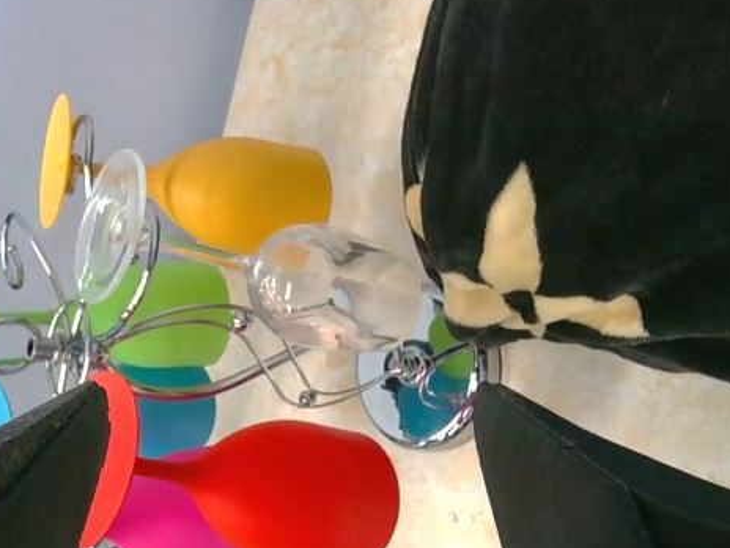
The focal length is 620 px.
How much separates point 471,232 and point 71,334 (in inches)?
9.08

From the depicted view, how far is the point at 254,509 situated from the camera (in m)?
0.285

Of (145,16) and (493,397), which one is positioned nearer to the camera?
(493,397)

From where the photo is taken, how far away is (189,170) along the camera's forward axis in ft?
1.209

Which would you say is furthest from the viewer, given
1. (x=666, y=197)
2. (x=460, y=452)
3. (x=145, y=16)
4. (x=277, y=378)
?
(x=145, y=16)

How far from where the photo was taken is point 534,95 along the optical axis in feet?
0.994

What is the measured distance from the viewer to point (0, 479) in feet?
0.289

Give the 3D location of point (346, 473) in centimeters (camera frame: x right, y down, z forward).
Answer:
(-1.0, 10.4, 31.7)

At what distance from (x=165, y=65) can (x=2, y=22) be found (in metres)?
0.204

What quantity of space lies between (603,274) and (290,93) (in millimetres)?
530

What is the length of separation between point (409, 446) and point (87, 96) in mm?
589

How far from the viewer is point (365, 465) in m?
0.329

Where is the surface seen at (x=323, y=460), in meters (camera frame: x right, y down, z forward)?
(-0.021, 0.096, 0.311)

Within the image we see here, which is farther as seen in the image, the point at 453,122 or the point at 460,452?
the point at 460,452

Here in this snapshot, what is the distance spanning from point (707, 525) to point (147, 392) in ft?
1.173

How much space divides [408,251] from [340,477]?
0.306m

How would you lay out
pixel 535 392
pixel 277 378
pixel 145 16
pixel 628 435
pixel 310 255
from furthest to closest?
1. pixel 145 16
2. pixel 277 378
3. pixel 535 392
4. pixel 628 435
5. pixel 310 255

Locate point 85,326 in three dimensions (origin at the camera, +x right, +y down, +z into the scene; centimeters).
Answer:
(-15.2, 2.9, 32.2)

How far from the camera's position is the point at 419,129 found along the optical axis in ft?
1.238

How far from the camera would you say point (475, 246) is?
0.363m

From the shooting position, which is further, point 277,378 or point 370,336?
point 277,378

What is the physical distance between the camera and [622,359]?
44.1 cm

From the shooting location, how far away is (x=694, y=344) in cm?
30.5
